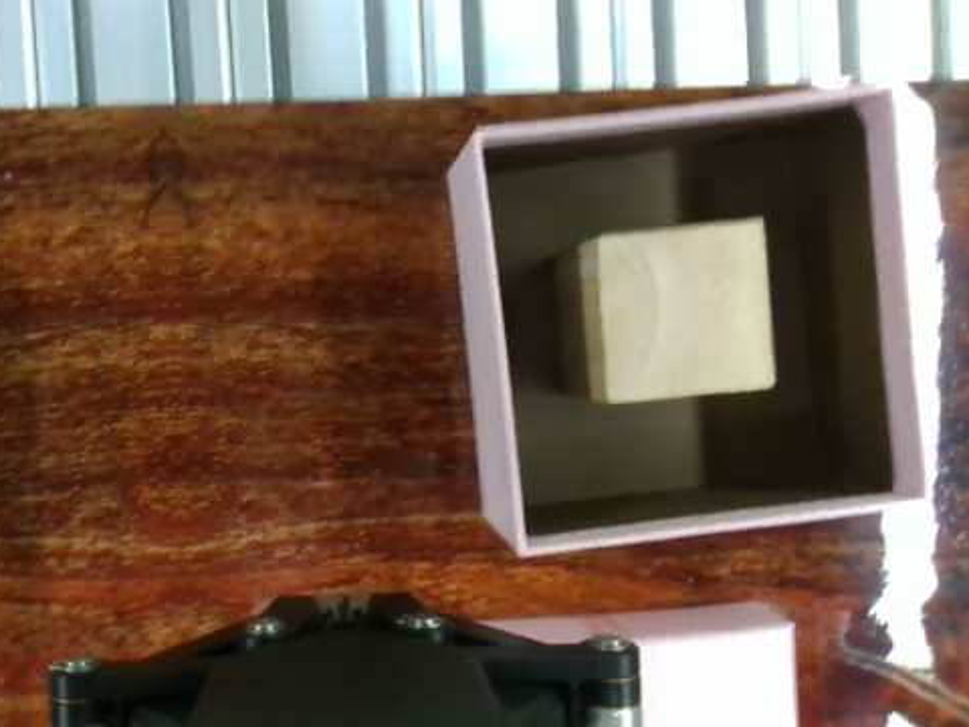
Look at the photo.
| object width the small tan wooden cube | 6.5 cm |
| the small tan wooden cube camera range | 32.5 cm |
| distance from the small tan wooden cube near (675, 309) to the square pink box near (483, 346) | 6.9 cm |
